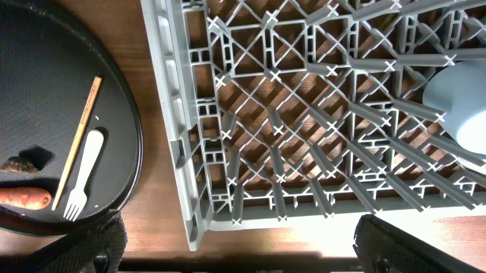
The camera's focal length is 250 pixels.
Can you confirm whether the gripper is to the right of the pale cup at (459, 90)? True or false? false
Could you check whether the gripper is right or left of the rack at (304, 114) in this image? left
